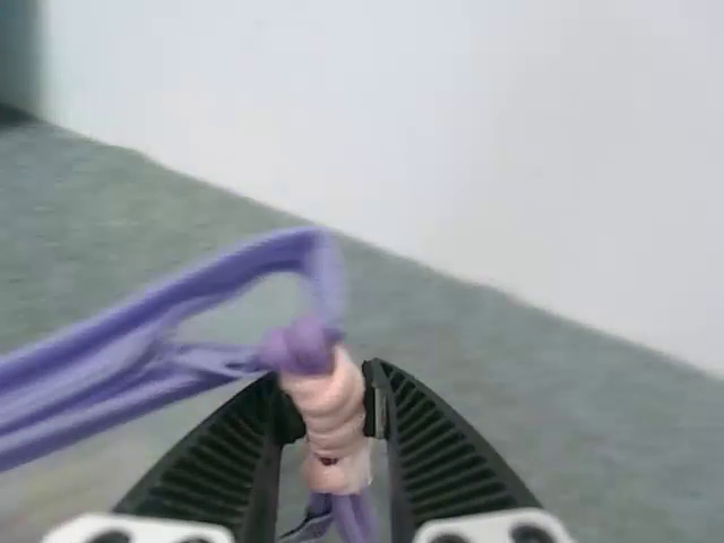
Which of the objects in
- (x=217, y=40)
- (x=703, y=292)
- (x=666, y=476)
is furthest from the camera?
(x=703, y=292)

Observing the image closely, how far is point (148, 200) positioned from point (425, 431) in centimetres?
48.3

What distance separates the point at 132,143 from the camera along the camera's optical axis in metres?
0.54

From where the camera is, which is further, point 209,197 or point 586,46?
point 209,197

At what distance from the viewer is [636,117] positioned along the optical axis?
448mm

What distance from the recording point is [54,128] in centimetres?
54.7

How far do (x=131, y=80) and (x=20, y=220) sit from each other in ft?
0.56

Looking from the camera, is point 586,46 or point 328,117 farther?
point 328,117

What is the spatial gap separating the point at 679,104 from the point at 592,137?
7.2cm

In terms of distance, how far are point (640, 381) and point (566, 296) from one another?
10.9cm

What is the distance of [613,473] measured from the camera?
39.8cm

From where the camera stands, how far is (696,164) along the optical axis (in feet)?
1.51

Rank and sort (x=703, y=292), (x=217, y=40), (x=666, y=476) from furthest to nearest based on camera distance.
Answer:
(x=703, y=292), (x=217, y=40), (x=666, y=476)

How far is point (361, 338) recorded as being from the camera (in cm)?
43.5

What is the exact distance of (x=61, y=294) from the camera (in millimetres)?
379

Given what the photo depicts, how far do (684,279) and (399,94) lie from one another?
344mm

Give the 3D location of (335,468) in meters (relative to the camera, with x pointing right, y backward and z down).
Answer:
(-0.009, -0.124, 0.048)

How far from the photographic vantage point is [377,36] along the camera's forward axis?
0.45m

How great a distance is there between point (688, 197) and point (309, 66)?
0.37 meters

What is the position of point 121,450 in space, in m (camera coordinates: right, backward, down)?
(-0.143, -0.291, 0.102)

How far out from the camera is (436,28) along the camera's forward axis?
1.438 ft

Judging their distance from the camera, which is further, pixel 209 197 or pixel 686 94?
pixel 209 197

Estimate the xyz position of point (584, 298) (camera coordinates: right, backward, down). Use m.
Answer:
(0.228, -0.551, 0.028)
